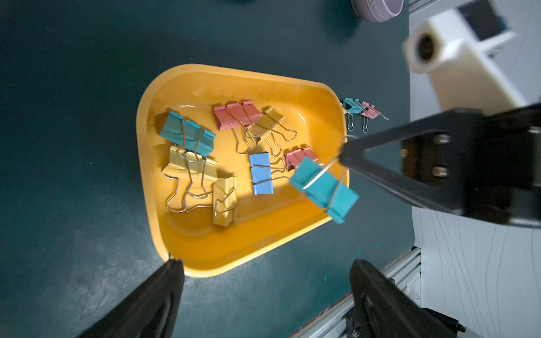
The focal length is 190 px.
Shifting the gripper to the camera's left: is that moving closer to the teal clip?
No.
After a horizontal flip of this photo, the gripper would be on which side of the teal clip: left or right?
Right.
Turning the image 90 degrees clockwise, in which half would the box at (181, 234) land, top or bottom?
Top.
